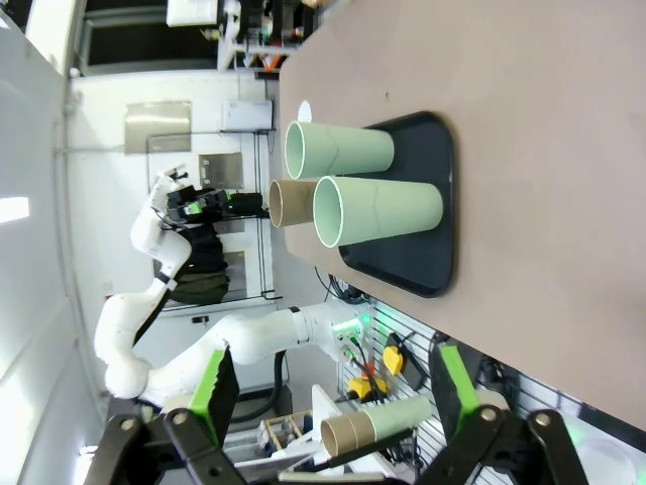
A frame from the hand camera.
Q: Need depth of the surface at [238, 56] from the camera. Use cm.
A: 313.7cm
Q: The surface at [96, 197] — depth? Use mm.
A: 3616mm
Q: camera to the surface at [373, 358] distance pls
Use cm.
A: 95.9cm
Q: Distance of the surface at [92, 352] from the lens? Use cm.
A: 383.7cm
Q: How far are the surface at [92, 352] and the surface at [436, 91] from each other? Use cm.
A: 480.3cm
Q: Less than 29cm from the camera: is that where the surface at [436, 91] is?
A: no
